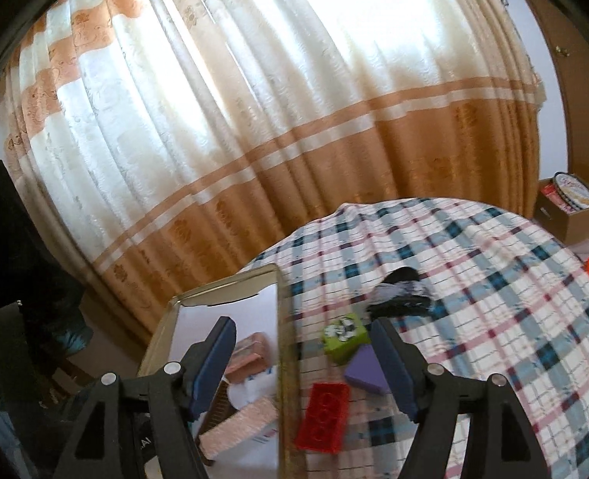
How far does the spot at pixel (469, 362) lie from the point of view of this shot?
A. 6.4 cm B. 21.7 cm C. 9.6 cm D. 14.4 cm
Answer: D
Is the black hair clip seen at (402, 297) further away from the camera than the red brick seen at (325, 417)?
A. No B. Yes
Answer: B
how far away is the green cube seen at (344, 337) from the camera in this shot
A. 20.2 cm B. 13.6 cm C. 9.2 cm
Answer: A
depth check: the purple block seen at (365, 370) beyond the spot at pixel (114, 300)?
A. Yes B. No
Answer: B
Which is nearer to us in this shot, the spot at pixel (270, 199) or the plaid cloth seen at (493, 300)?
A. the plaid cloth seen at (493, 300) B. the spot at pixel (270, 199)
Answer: A
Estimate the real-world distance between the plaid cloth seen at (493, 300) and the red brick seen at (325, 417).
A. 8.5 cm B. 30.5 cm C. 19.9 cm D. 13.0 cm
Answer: C
